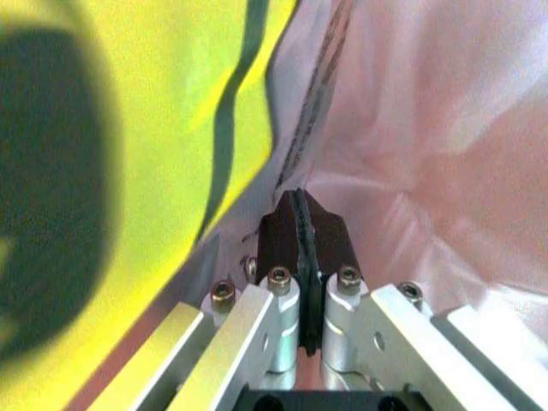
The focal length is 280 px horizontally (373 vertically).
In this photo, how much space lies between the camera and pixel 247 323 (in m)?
0.07

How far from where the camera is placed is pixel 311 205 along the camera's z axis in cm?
12.6

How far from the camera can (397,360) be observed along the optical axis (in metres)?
0.07

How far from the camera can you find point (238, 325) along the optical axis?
0.232ft
